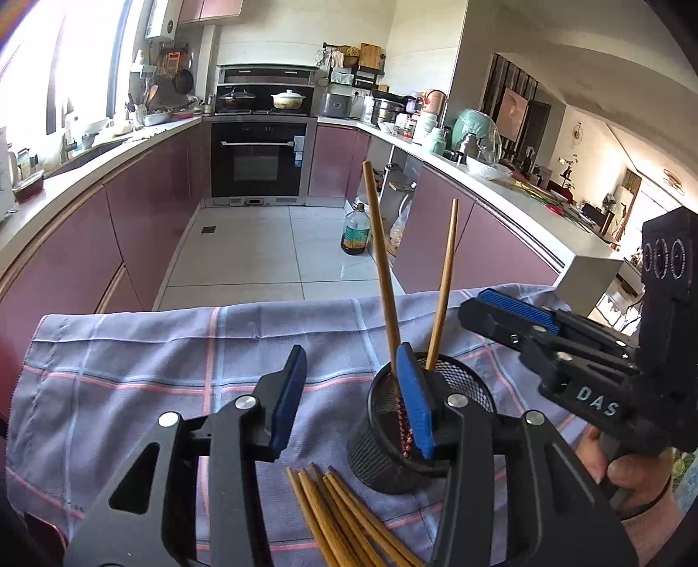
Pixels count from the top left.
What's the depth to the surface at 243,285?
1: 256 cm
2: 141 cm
2: 141 cm
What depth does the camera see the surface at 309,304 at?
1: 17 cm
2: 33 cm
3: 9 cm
2: 33 cm
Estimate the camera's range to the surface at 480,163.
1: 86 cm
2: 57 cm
1: 86 cm
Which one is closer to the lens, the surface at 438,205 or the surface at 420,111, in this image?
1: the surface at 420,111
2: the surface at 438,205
2: the surface at 438,205
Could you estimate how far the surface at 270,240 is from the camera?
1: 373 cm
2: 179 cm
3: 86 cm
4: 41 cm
2: 179 cm
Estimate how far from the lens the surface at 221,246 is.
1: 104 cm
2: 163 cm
2: 163 cm
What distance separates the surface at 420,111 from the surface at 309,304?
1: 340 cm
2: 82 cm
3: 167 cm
3: 167 cm
